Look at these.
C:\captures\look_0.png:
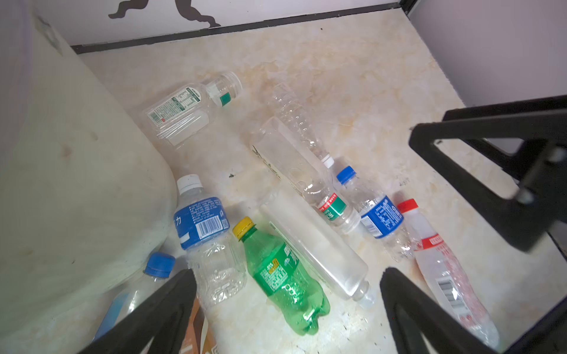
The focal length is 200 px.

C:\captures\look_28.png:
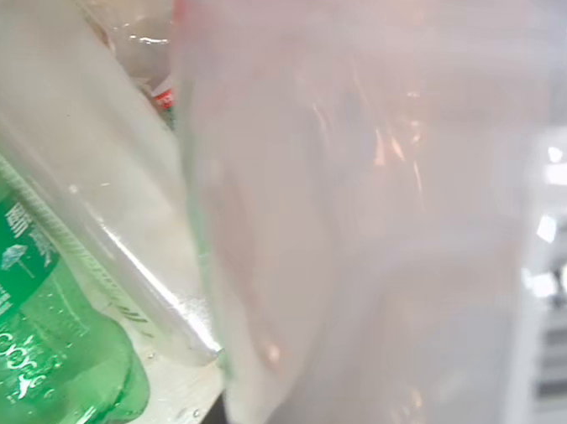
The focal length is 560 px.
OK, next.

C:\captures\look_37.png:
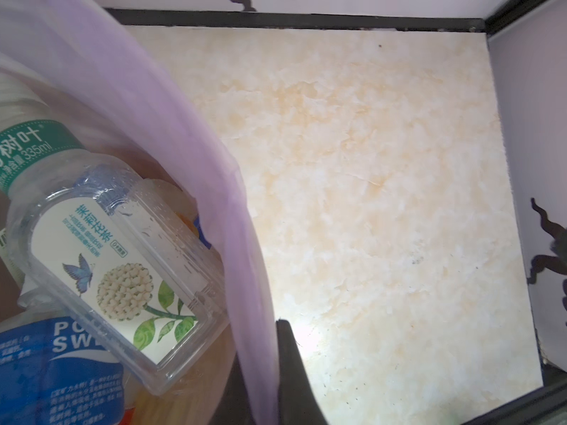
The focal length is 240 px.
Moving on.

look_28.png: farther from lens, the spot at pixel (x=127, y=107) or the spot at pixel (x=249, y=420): The spot at pixel (x=127, y=107).
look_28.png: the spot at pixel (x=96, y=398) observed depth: 255 millimetres.
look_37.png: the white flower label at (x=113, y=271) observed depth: 133 millimetres.
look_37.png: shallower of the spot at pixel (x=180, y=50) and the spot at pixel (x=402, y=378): The spot at pixel (x=180, y=50).
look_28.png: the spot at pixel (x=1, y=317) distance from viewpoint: 231 millimetres.
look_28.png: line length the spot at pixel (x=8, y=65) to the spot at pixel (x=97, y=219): 66 millimetres.
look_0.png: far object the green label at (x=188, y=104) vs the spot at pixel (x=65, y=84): The green label at (x=188, y=104).
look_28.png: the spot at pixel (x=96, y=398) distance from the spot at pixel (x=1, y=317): 48 millimetres.
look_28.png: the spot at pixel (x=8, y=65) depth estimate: 236 millimetres.
